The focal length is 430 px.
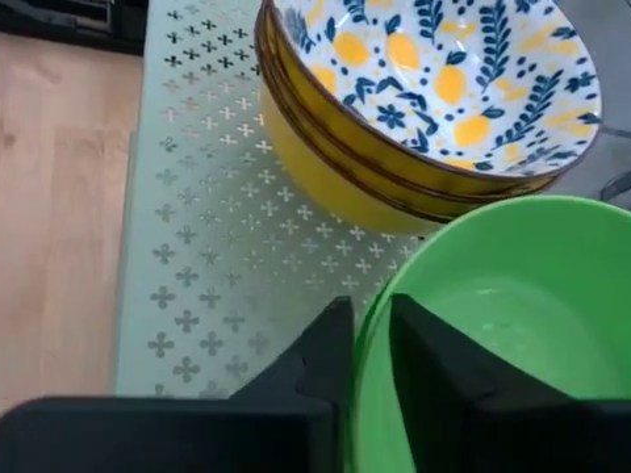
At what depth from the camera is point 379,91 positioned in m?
0.179

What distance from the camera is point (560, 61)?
159mm

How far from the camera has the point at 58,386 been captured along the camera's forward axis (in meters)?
0.361

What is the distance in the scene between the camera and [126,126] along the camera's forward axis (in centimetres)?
50.1

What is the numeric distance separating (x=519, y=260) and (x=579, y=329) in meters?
0.034

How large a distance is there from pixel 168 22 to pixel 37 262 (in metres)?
0.304

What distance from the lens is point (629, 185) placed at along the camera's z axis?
7.864 feet

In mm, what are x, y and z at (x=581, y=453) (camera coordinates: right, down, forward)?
(23, 19, 36)

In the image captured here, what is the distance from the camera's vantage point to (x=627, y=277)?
124 mm

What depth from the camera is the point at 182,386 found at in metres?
0.132

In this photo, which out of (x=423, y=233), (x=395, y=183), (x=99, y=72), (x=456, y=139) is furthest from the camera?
(x=99, y=72)

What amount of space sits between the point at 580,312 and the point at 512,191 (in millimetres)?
50

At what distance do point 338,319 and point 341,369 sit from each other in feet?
0.070

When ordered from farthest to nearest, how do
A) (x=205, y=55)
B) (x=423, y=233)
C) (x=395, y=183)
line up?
(x=205, y=55) > (x=423, y=233) > (x=395, y=183)

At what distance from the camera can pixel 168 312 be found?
140 millimetres

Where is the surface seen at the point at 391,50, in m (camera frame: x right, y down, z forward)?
(0.034, -0.083, 0.186)

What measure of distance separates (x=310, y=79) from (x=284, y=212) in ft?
0.228

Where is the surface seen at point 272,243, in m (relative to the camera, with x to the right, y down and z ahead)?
(-0.016, 0.003, 0.164)

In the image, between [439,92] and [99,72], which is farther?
[99,72]

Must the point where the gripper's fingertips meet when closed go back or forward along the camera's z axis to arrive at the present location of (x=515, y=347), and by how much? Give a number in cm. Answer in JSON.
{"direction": "forward", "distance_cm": 2.3}

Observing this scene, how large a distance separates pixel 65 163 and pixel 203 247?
0.385 metres

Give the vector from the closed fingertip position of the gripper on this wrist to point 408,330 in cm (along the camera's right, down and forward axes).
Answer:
(0.5, 0.0, -2.4)

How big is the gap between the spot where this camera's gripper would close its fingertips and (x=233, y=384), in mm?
56

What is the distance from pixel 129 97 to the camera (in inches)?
20.49

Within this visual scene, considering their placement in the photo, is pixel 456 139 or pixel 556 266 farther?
pixel 456 139

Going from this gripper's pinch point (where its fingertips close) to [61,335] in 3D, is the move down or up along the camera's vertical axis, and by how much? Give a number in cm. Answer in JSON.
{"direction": "down", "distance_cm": 7.0}
